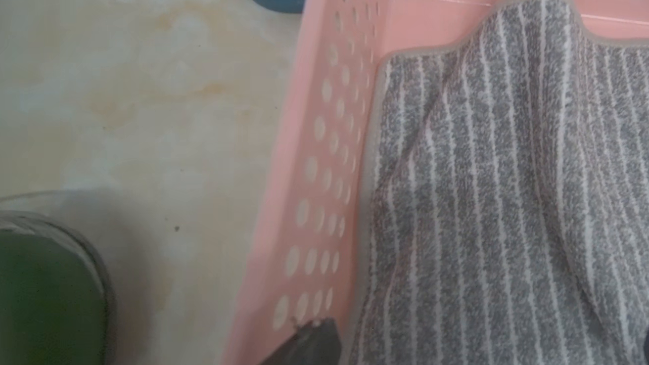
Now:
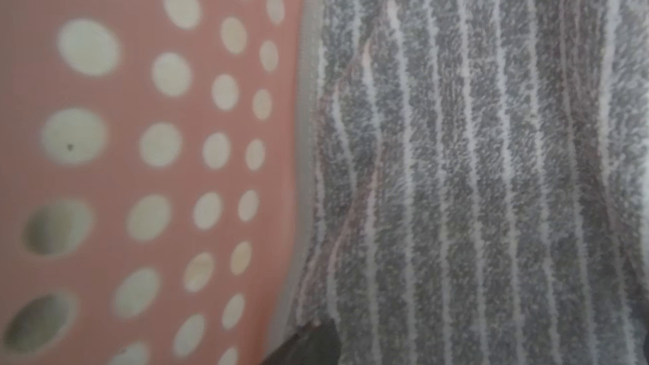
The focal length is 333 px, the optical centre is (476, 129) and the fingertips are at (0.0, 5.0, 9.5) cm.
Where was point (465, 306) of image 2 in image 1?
[477, 332]
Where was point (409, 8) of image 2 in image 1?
[439, 133]
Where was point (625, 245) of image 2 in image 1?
[579, 279]
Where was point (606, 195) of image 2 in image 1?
[565, 246]
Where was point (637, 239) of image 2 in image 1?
[585, 271]
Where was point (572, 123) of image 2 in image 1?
[541, 202]
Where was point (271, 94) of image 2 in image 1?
[349, 185]
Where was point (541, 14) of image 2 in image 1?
[519, 136]
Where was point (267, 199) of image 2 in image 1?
[342, 258]
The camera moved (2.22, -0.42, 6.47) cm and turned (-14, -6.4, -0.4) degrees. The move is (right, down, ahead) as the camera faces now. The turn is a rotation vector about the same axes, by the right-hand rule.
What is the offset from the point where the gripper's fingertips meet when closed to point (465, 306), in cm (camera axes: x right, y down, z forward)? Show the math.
In image 1: (477, 332)
Lens distortion: small, but non-square pixels can throw off triangulation
Depth by eye ≈ 11.0 cm
Right of the camera ≈ -0.4 cm
Down from the camera ≈ 5.5 cm
Offset = (right, down, depth) - fingertips = (-0.4, 5.5, 11.0) - (0.0, 5.0, 9.5) = (-0.4, 0.5, 1.5) cm
Between the fingers? maybe
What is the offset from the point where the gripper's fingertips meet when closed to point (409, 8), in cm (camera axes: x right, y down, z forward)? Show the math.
In image 1: (439, 133)
Lens distortion: small
Without the rotation = (439, 133) rotated by (14, 6.4, 0.4) degrees = (476, 50)
Parallax in x = 476 - 409 = 67 px
Pixels from centre = 476 - 476 = 0 px
Depth = (focal length · move right - pixels from centre · move ahead) / parallax = (333 · 2.22 - 0 · 6.47) / 67 = (739.26 - 0) / 67 = 739.26 / 67 = 11.0 cm
Right of the camera ≈ -2.2 cm
Down from the camera ≈ -3.8 cm
Offset = (right, down, depth) - fingertips = (-2.2, -3.8, 11.0) - (0.0, 5.0, 9.5) = (-2.2, -8.8, 1.5) cm
Between the fingers? no
